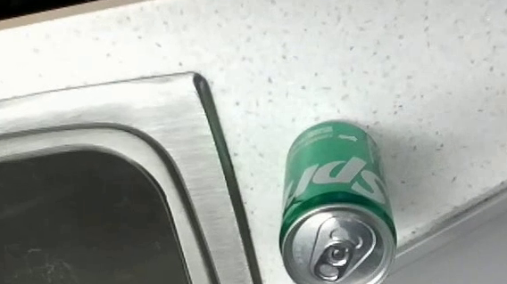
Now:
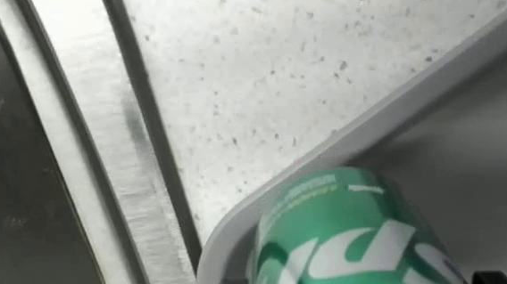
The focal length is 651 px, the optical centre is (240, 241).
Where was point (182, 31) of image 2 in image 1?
[274, 212]
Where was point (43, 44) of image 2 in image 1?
[192, 213]
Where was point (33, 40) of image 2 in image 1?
[186, 210]
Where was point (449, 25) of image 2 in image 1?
[427, 218]
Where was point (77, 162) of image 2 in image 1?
[202, 274]
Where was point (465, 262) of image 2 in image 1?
out of view
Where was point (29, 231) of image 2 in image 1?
[134, 283]
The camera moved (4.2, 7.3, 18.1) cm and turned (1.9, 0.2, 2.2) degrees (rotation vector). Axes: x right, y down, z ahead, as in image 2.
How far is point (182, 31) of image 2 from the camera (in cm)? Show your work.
Match in image 1: (274, 212)
Lens distortion: small
With the camera's turn undone = (274, 212) rotated by (-1.9, -0.2, -2.2) degrees = (271, 232)
Disparity in y = 232 - 31 = 201 px
Pixels from centre = 232 - 241 = -9 px
Depth = (focal length * move down - pixels from centre * move ahead) / disparity = (651 * 7.3 - (-9) * 18.1) / 201 = (4752.3 - (-162.9)) / 201 = 4915.2 / 201 = 24.5 cm
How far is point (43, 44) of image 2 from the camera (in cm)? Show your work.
Match in image 1: (192, 213)
Lens distortion: small
With the camera's turn undone = (192, 213) rotated by (-1.9, -0.2, -2.2) degrees = (189, 237)
Disparity in y = 237 - 44 = 193 px
Pixels from centre = 237 - 241 = -4 px
Depth = (focal length * move down - pixels from centre * move ahead) / disparity = (651 * 7.3 - (-4) * 18.1) / 193 = (4752.3 - (-72.4)) / 193 = 4824.7 / 193 = 25.0 cm
